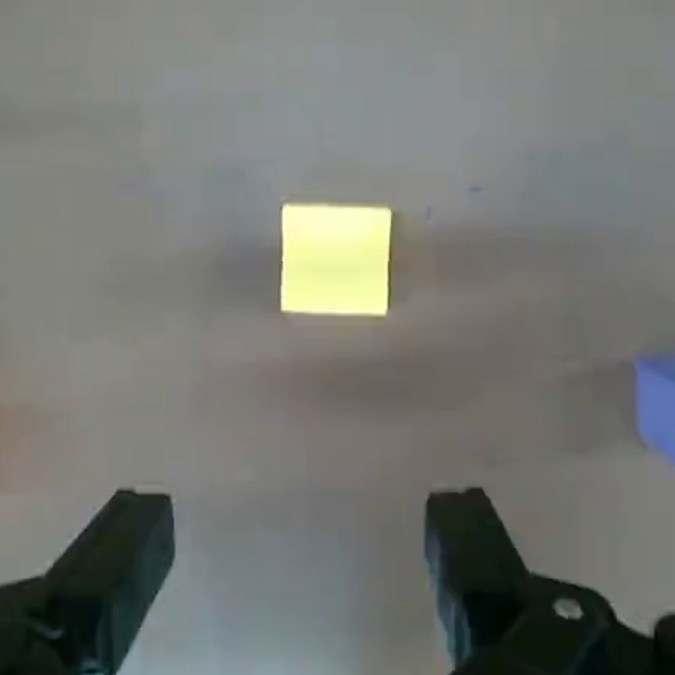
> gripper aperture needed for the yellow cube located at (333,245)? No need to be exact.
6 centimetres
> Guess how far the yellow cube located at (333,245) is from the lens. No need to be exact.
34 centimetres
